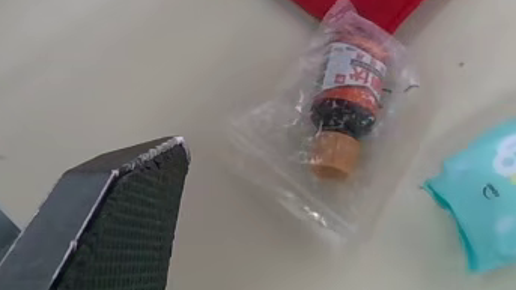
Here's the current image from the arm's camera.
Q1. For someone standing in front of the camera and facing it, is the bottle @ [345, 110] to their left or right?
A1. left

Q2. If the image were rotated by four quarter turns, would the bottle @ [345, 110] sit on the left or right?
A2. right

